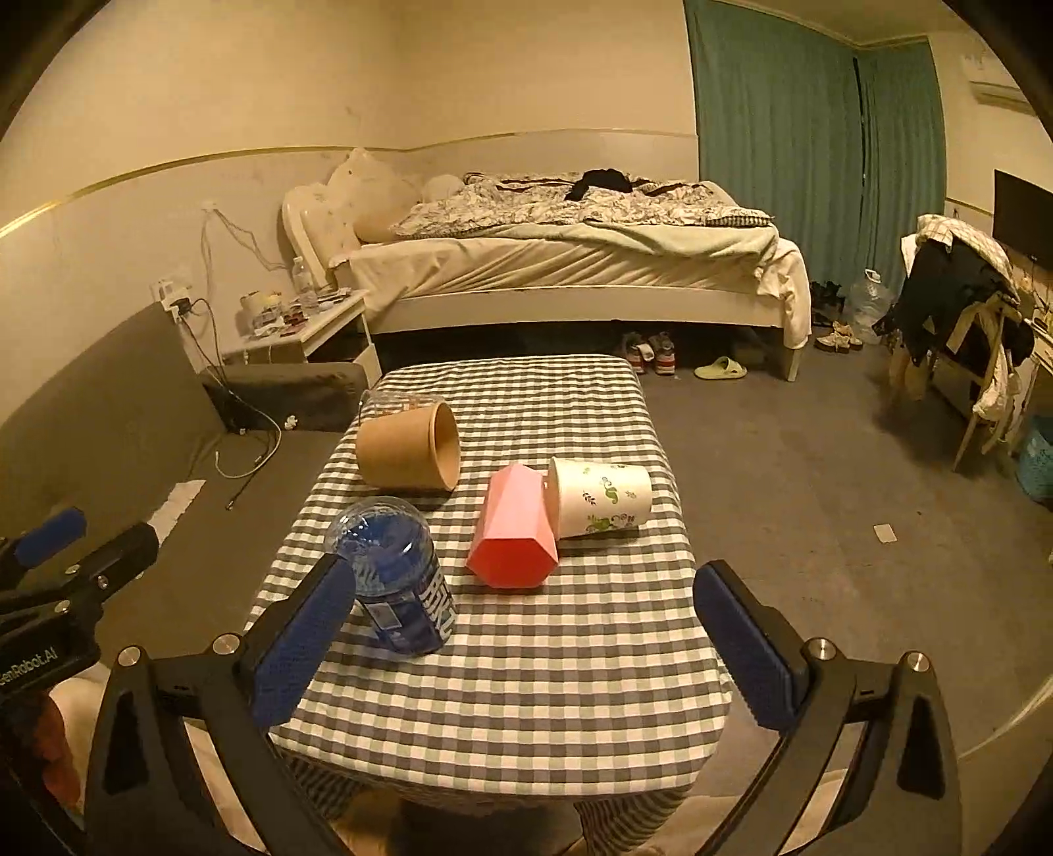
What width must the gripper clear to close on the brown paper cup seen at column 411, row 447?
The brown paper cup seen at column 411, row 447 is roughly 7.6 centimetres across.
If I'm looking through this camera, how far away is the blue plastic bottle?
From the look of it, the blue plastic bottle is 24.0 centimetres from the camera.
I'd like the distance from the camera to the cluttered nightstand seen at column 330, row 325.
From the viewpoint of this photo, the cluttered nightstand seen at column 330, row 325 is 120.2 centimetres away.
